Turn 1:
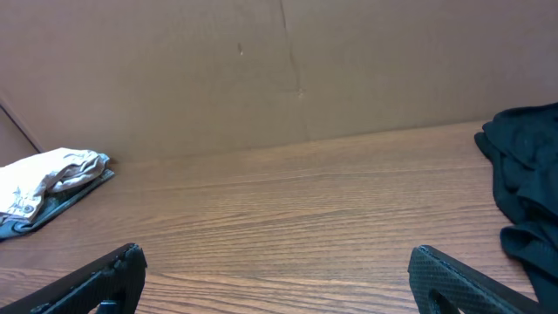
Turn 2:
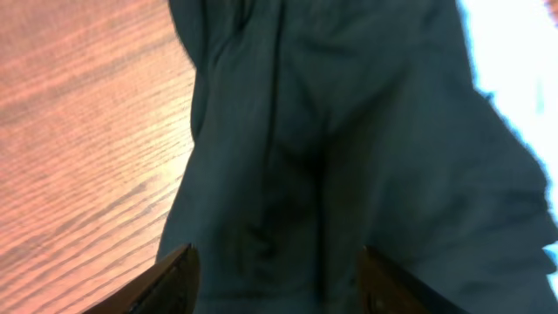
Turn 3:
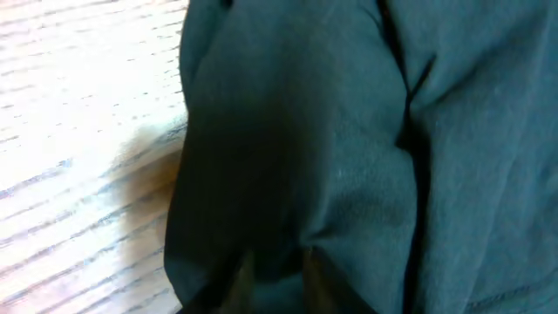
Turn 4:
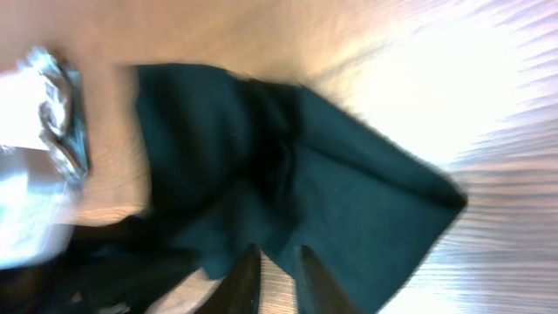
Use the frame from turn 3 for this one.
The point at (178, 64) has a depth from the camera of 122 mm.
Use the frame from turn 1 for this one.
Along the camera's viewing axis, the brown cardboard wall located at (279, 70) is 573 mm out.
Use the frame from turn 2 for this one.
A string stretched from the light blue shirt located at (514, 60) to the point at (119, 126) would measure 270 mm.
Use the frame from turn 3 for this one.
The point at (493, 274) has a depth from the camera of 171 mm.
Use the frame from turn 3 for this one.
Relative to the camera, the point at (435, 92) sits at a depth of 147 mm.
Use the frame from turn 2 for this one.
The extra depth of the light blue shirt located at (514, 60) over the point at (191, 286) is 90 mm.
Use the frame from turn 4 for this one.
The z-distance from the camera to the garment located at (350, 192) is 285 mm.
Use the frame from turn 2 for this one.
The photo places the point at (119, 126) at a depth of 203 mm.
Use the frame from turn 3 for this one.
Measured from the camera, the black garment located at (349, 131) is 137 mm away.
